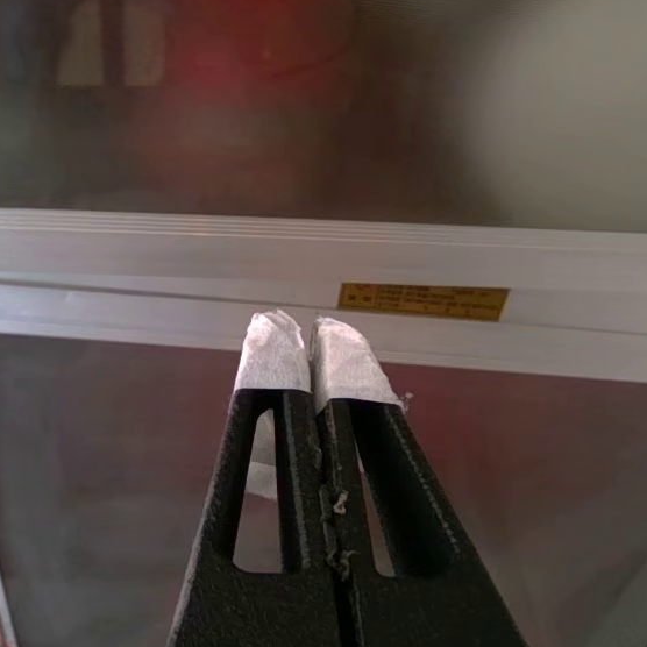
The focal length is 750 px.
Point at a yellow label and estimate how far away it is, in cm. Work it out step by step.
Position in the image: (421, 300)
Endpoints: (339, 298), (505, 305)
Apparent size = √((505 − 339)² + (305 − 298)²) = 166 px
Physical size ≈ 8.9 cm
Distance = focal length × physical size ÷ apparent size = 750 × 8.9 ÷ 166 = 40.2 cm
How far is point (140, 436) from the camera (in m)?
0.493
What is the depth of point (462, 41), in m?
0.340
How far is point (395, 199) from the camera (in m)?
0.390
